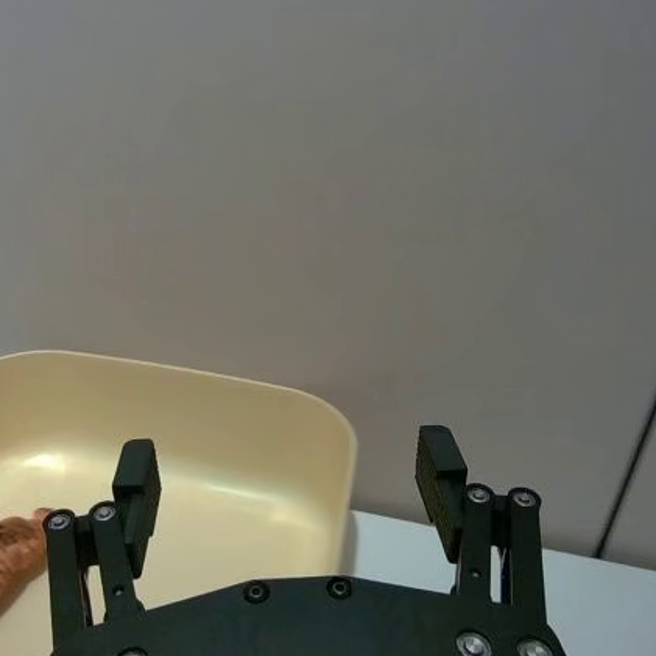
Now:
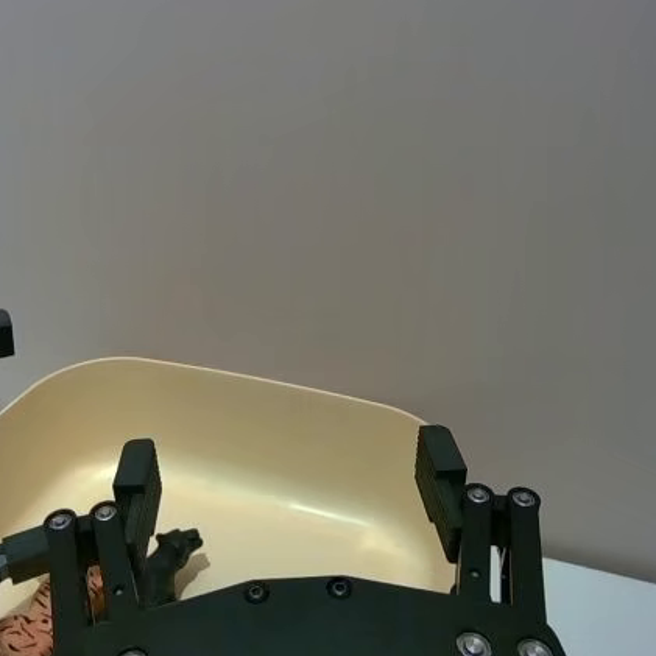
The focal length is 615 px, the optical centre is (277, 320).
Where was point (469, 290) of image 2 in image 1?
[360, 283]
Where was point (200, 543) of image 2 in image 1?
hidden
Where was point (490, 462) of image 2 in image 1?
[385, 440]
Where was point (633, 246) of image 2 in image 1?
[489, 243]
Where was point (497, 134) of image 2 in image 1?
[376, 147]
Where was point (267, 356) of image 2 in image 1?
[185, 347]
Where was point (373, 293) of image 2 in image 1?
[278, 287]
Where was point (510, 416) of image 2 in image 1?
[399, 397]
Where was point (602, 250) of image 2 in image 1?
[465, 246]
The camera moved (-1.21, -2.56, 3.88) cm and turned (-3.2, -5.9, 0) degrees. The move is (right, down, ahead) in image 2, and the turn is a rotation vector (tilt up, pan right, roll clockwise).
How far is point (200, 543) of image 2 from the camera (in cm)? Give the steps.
Match in image 1: hidden, so can't triangulate
Estimated depth ~ 34.1 cm
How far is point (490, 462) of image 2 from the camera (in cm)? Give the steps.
Match in image 1: (385, 440)
Lens distortion: small
Without the rotation = (385, 440) rotated by (3.2, 5.9, 0) degrees = (450, 407)
Shift in y = 407 - 462 = -55 px
Pixels from centre = 407 - 320 = 87 px
Depth = (focal length * move down - pixels from centre * move ahead) / shift = (615 * (-2.56) - 87 * 3.88) / (-55) = (-1574.4 - 337.56) / (-55) = -1911.96 / (-55) = 34.8 cm
